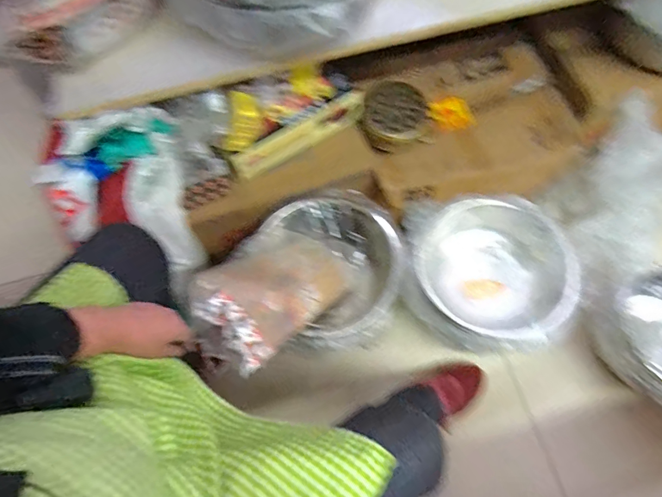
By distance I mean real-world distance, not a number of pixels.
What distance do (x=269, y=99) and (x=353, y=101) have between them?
17.5 cm

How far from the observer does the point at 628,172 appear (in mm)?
879

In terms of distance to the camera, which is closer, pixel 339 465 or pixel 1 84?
pixel 339 465

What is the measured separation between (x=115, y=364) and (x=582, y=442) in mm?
909

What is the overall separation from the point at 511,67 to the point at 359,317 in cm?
76.7

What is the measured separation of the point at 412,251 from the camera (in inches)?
32.97

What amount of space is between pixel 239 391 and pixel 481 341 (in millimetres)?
523

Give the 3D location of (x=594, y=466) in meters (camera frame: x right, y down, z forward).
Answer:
(0.534, 0.441, 0.815)

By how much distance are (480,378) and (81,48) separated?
0.91 meters

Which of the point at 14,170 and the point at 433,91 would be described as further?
the point at 14,170

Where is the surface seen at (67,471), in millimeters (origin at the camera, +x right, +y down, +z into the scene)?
(-199, 169, 305)

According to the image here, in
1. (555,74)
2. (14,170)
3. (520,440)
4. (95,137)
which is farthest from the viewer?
(14,170)

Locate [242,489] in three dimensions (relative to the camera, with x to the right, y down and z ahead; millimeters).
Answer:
(-86, 234, 393)

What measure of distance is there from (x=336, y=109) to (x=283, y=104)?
110 millimetres

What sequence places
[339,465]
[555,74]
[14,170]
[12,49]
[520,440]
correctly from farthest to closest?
[14,170] → [555,74] → [520,440] → [12,49] → [339,465]

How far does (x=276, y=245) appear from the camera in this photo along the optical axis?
80.0 centimetres

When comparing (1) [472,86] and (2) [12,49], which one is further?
(1) [472,86]

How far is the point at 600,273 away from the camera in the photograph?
2.906 feet

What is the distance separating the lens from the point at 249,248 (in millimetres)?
780

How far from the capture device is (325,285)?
73.5 centimetres

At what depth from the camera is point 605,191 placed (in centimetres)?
91.5

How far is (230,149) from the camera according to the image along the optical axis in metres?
0.75

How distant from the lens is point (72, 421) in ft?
1.16
